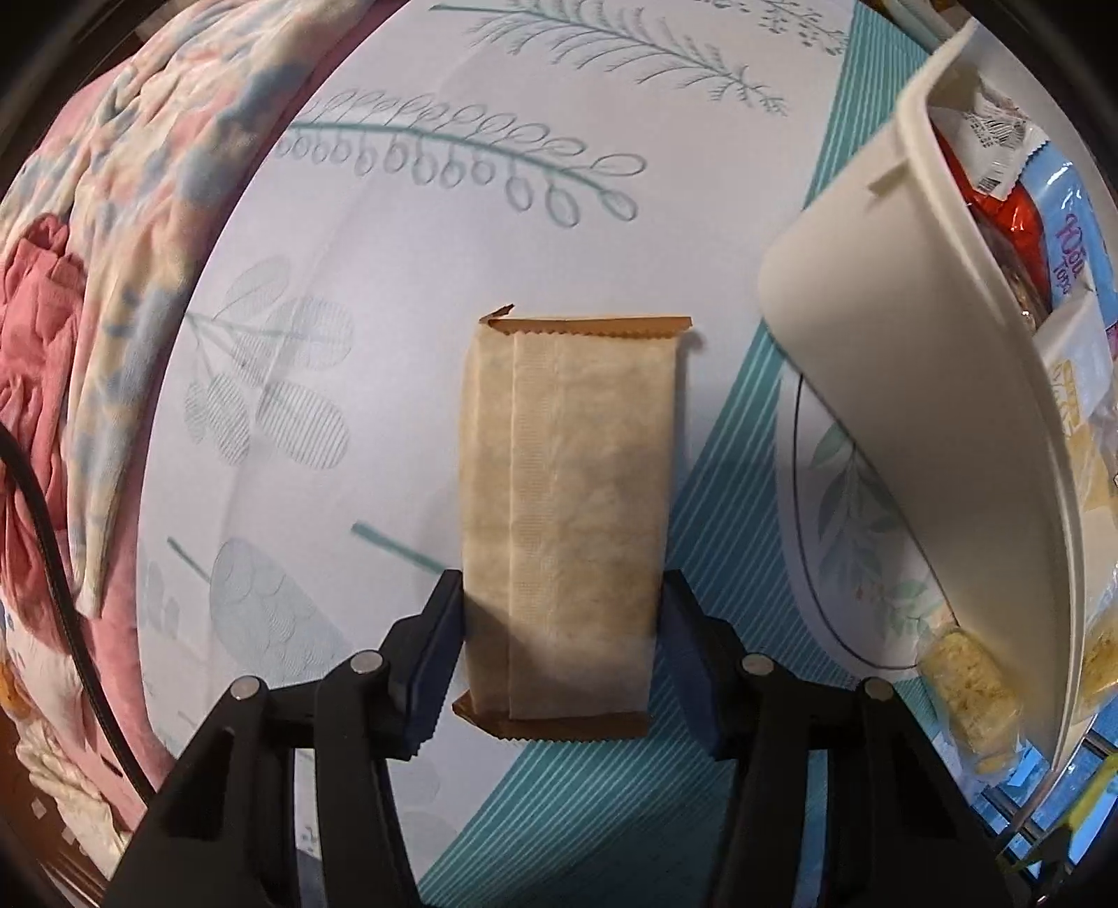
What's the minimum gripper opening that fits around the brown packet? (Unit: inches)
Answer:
Measured across, the brown packet comes to 1.8 in.
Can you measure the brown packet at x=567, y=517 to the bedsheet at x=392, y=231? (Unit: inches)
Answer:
The vector from the brown packet to the bedsheet has a length of 3.6 in.
